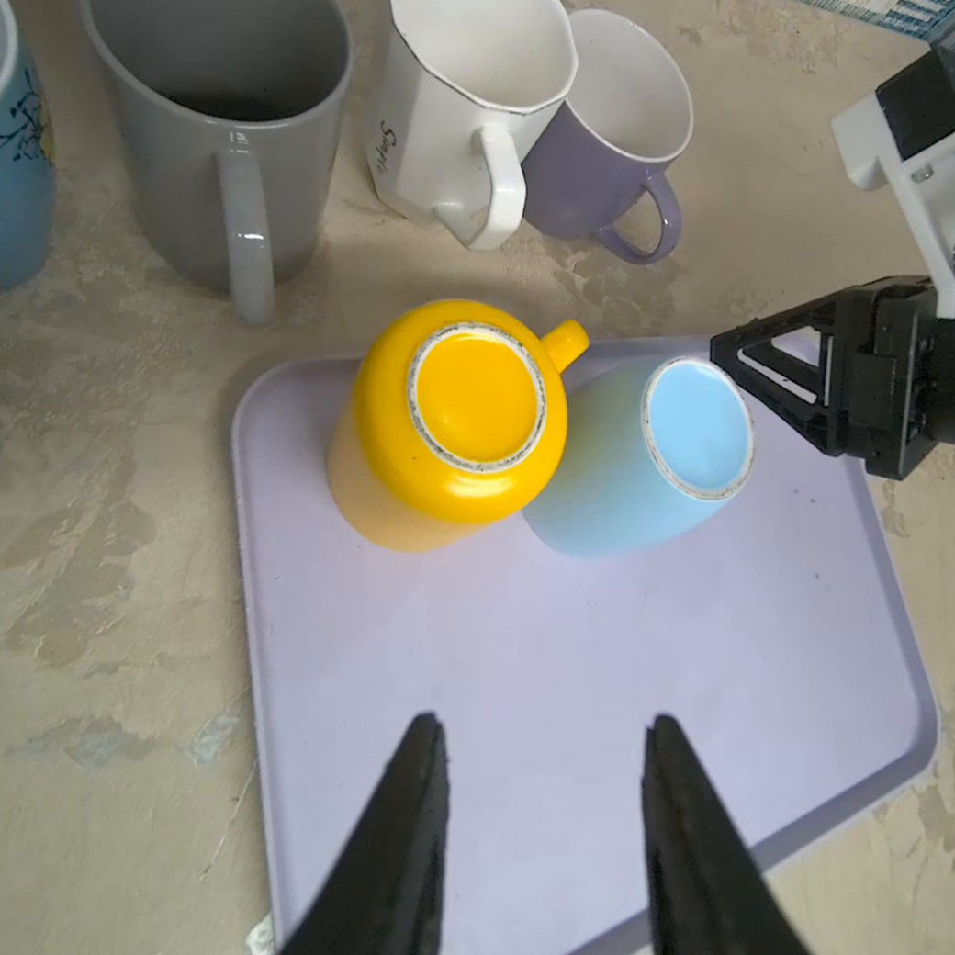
Which side of the light-blue ceramic mug near [659, 443] would you tap to send it away from the middle of the picture, right or left?
Left
If the gripper were directly over the lilac mug near [604, 152] but should be over the yellow mug near [445, 455], which way should it shift to correct the error, right or left?
Left
Suppose the picture is reflected across a vertical line. Would the light-blue ceramic mug near [659, 443] then sit to the right or left of the white mug near [482, 49]?
Left
If I tell you to grab whichever is farther left in the image, which do you take, the yellow mug near [445, 455] or the lilac mug near [604, 152]?
The yellow mug
